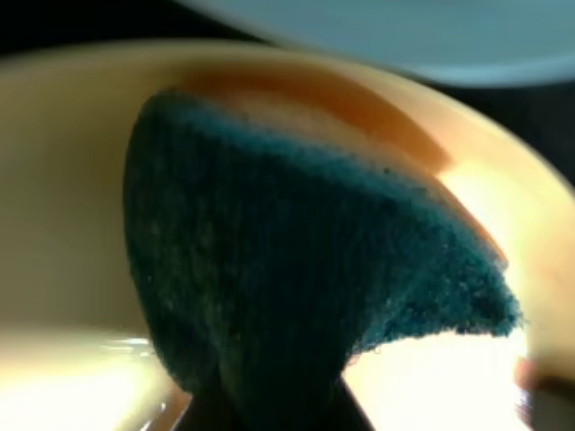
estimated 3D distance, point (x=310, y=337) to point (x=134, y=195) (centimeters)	4
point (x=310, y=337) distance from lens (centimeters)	8
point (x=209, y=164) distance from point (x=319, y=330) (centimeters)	3
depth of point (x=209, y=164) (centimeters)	9
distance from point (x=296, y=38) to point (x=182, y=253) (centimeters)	4
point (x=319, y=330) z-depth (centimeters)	8
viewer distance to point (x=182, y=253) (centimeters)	9
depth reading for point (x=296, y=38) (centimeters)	9
